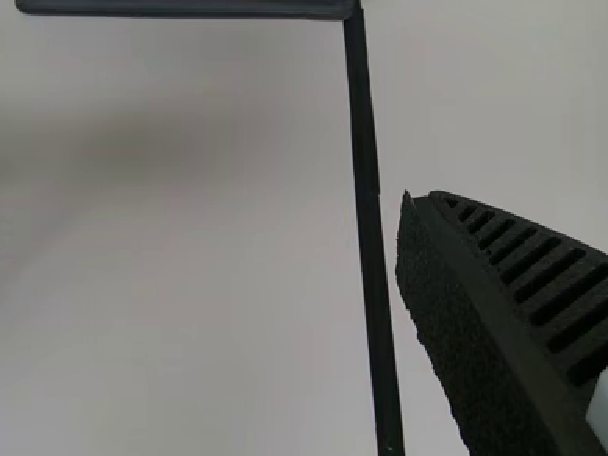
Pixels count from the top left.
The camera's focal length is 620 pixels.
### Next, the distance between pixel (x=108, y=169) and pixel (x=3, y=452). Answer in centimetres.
21 centimetres.

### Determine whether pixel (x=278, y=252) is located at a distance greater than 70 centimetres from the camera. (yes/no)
No.

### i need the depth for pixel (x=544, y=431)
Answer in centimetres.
7 centimetres.

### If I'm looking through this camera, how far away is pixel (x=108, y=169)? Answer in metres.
0.46 metres.

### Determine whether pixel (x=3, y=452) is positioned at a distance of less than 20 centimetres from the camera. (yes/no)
No.

